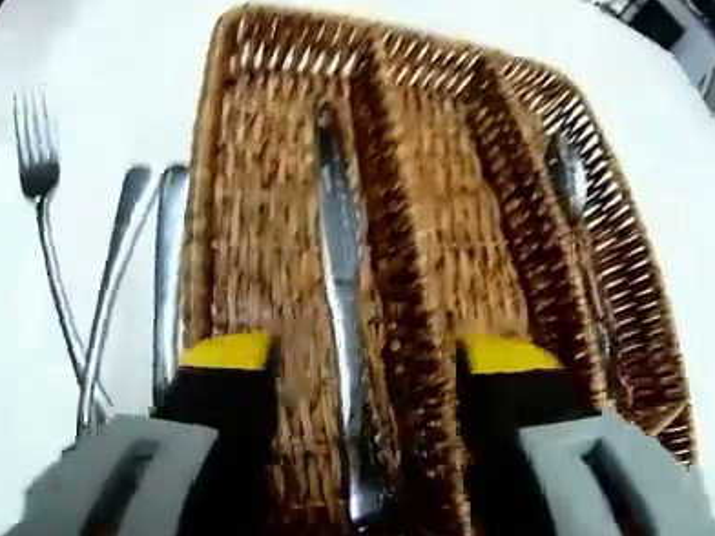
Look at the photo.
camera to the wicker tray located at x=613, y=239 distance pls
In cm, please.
22.0 centimeters
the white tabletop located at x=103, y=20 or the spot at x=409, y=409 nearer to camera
The spot at x=409, y=409
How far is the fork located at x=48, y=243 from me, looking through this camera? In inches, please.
5.6 inches
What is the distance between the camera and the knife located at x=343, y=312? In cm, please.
17.6 centimeters
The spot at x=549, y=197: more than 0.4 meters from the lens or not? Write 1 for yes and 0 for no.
0
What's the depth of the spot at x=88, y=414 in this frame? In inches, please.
5.1 inches
